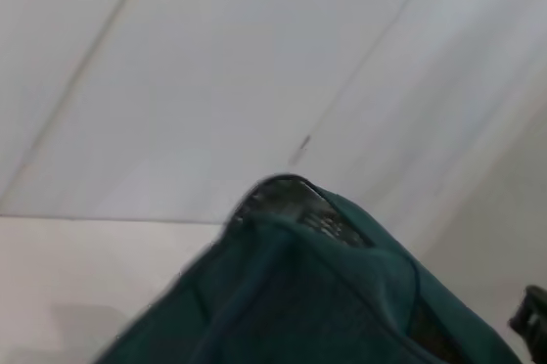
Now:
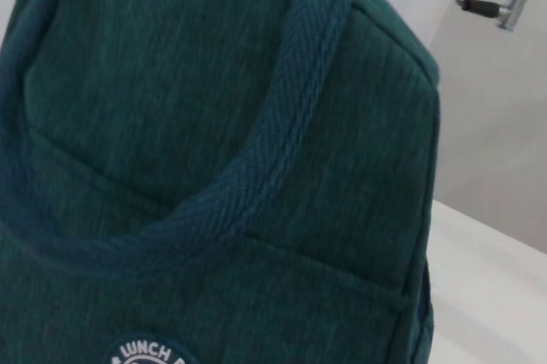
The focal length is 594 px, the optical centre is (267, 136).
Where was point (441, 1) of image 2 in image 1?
[496, 153]
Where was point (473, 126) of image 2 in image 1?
[498, 276]
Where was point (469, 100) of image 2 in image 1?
[500, 250]
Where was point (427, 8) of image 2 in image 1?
[480, 158]
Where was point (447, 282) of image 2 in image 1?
out of view
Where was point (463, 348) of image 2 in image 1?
out of view
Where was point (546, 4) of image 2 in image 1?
out of view
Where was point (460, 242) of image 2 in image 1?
out of view
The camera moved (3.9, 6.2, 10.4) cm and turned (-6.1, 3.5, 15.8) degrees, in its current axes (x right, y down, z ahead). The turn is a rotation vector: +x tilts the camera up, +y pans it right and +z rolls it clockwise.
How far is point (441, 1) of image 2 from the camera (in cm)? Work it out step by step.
Same point in image 1: (496, 153)
Lens distortion: small
With the camera's turn undone = (496, 153) rotated by (6.1, -3.5, -15.8) degrees = (445, 33)
Disparity in y = 33 - 1 = 32 px
Pixels from centre = 33 - 136 = -103 px
Depth = (focal length * move down - pixels from centre * move ahead) / disparity = (594 * 6.2 - (-103) * 10.4) / 32 = (3682.8 - (-1071.2)) / 32 = 4754 / 32 = 148.6 cm
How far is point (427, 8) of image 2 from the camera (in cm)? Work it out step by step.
Same point in image 1: (480, 158)
Lens distortion: small
With the camera's turn undone = (480, 158) rotated by (6.1, -3.5, -15.8) degrees = (431, 42)
Disparity in y = 42 - 8 = 34 px
Pixels from centre = 42 - 136 = -94 px
Depth = (focal length * move down - pixels from centre * move ahead) / disparity = (594 * 6.2 - (-94) * 10.4) / 34 = (3682.8 - (-977.6)) / 34 = 4660.4 / 34 = 137.1 cm
